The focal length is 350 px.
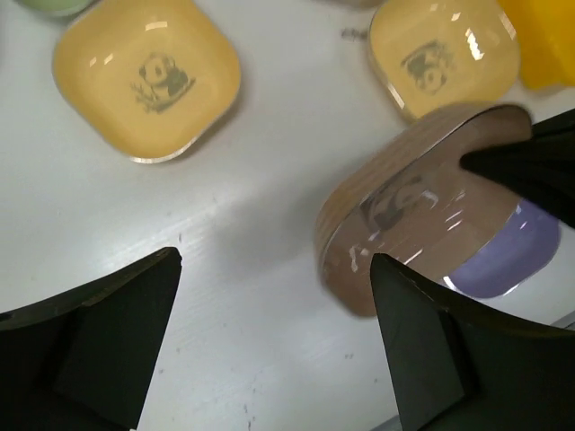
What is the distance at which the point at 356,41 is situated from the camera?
0.367 meters

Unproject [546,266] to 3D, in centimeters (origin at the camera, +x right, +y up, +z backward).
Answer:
(29.4, -5.4, -39.6)

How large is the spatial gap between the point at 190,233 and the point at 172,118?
11.4 cm

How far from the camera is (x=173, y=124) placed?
0.343 meters

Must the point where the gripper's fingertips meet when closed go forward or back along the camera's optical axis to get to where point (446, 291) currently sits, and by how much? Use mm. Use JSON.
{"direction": "back", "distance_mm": 52}

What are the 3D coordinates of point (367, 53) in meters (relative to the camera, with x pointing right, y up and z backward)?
(0.085, 0.174, -0.369)

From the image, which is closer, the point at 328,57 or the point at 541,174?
the point at 541,174

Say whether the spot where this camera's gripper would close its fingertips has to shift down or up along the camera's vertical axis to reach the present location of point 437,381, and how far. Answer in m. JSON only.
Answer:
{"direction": "down", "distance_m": 0.021}

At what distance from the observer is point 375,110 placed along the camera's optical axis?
37.0 cm

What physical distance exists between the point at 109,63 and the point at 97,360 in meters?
0.332

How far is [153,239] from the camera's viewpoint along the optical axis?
0.342m

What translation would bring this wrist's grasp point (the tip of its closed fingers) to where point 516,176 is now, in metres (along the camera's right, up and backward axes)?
(0.151, 0.043, -0.072)

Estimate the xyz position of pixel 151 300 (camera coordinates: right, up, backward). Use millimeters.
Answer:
(-47, -28, -123)

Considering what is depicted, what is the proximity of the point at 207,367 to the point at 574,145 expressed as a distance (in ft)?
1.116

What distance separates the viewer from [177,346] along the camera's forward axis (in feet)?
1.131

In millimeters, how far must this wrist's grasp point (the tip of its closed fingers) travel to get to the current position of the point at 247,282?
212

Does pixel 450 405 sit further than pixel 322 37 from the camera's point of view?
No

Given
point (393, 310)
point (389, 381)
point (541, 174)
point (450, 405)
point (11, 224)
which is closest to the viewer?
point (450, 405)

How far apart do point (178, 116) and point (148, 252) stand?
0.447 ft

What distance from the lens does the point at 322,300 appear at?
0.363 meters

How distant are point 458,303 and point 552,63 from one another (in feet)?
1.218

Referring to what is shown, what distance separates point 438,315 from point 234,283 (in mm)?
287

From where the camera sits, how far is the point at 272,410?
0.357 metres

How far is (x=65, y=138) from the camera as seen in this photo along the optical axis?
33.1cm

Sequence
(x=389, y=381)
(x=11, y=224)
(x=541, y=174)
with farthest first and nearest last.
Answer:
1. (x=389, y=381)
2. (x=11, y=224)
3. (x=541, y=174)

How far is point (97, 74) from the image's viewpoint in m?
0.334
